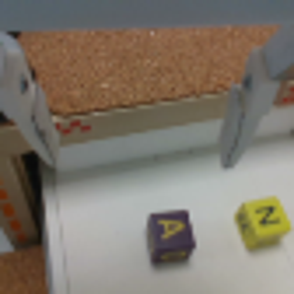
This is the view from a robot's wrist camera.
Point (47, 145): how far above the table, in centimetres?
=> Around 7.8 cm.
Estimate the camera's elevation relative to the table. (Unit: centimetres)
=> Around 23.5 cm.
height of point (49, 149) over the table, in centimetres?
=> Around 7.4 cm.
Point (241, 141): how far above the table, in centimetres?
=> Around 9.6 cm.
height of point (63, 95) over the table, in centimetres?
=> Around 0.0 cm.
